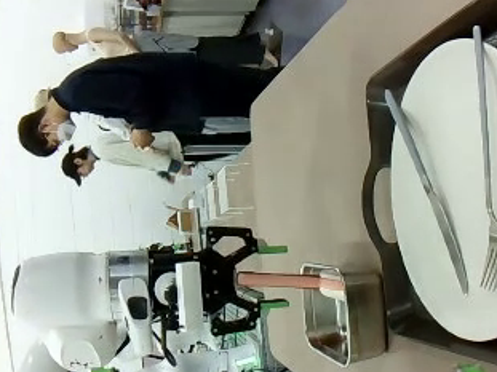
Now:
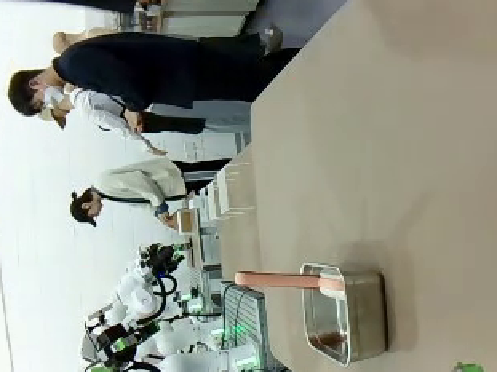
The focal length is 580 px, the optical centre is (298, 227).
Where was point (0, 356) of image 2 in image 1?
[0, 357]
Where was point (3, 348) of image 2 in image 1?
[4, 349]
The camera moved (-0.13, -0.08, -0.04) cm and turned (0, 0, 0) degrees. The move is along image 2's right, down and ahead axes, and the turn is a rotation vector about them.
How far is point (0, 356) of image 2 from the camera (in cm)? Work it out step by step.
Same point in image 1: (0, 357)
Lens distortion: too large to triangulate
Depth by eye ≈ 371.3 cm
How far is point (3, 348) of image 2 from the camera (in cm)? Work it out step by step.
Same point in image 1: (4, 349)
Lens distortion: too large to triangulate
Depth by eye ≈ 372.1 cm
